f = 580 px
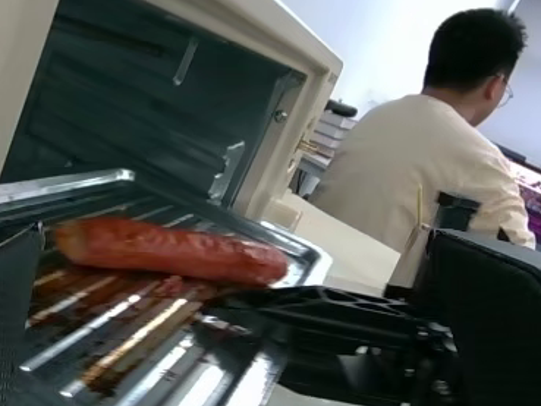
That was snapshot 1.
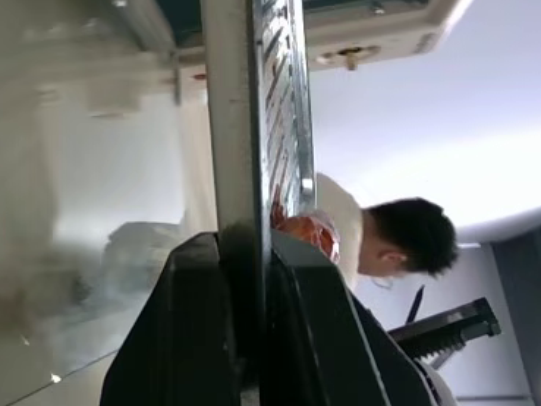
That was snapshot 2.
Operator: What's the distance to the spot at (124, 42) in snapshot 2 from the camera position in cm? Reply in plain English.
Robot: Estimated at 29.2 cm.
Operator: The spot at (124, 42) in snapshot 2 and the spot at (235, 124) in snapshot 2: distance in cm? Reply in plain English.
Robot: ~23.8 cm
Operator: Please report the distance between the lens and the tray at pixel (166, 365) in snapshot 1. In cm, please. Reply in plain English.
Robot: About 19.4 cm.
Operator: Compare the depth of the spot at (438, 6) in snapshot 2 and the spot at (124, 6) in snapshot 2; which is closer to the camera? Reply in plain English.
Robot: The spot at (124, 6) in snapshot 2 is in front.
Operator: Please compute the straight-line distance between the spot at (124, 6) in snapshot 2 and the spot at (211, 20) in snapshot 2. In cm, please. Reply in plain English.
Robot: Straight line: 23.7 cm.
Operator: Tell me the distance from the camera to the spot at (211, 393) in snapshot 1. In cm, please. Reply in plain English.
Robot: 18.7 cm.
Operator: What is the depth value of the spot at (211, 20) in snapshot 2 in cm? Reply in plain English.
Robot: 7.8 cm or so.
